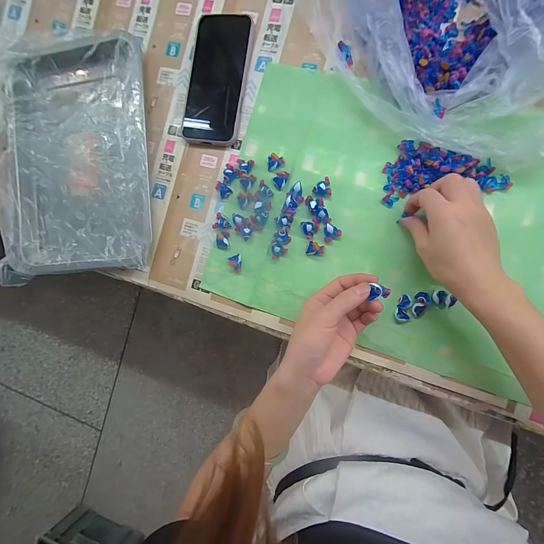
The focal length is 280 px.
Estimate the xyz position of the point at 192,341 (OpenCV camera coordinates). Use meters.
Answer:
(-0.333, 0.296, 1.160)

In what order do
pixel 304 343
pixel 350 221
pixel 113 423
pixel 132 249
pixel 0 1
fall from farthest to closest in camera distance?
pixel 113 423 > pixel 0 1 > pixel 132 249 > pixel 350 221 > pixel 304 343

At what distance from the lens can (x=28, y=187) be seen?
0.415m

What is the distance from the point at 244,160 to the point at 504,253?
0.319m

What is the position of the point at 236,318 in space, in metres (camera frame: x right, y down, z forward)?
(-0.044, 0.060, 0.351)

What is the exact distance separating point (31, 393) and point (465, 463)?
6.155 ft

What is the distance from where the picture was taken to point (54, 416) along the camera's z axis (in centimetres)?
135.3

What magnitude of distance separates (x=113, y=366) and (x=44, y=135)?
113.7 cm

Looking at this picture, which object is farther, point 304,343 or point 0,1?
point 0,1

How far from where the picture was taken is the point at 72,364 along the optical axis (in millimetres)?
1339

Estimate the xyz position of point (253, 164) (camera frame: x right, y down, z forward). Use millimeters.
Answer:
(-23, -135, 356)

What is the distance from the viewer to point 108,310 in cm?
131.4

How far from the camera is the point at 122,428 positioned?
126.3 centimetres

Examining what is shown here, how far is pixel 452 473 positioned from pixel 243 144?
1.569ft

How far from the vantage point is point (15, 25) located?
0.431 metres

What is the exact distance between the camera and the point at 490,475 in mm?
322

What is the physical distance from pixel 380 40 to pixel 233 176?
21.3cm

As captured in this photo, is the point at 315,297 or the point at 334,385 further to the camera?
the point at 334,385

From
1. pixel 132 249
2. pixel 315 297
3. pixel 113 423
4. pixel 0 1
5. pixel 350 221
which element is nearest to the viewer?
pixel 315 297

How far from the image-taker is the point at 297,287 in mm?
335

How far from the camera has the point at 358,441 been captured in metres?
0.319

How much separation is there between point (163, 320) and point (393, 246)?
1065 mm

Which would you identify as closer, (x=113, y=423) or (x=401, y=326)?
(x=401, y=326)
